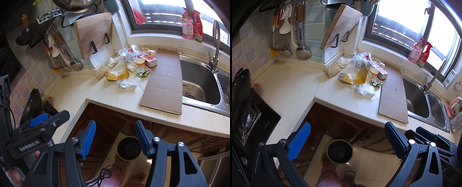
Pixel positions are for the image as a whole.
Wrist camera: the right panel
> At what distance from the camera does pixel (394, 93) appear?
43 centimetres
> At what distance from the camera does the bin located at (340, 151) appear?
85 centimetres
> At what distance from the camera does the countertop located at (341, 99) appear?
37 centimetres
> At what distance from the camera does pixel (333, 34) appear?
30 centimetres
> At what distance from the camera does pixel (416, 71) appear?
58 centimetres
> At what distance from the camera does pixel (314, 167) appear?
67 centimetres
